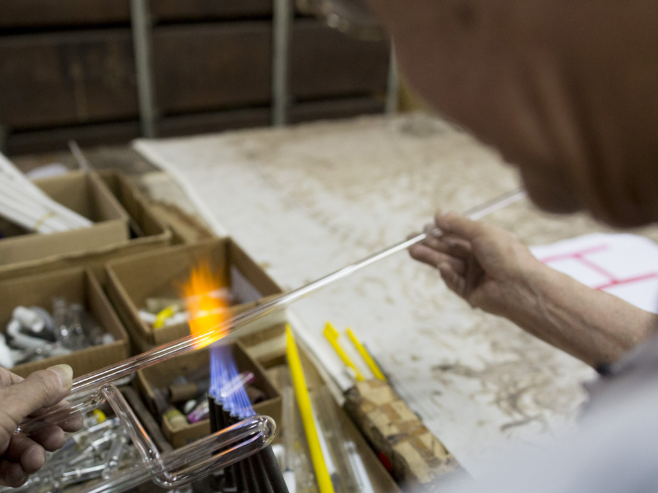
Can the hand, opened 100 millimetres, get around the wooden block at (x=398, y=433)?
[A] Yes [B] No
[A]
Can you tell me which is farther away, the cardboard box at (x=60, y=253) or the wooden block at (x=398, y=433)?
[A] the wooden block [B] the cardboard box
[B]
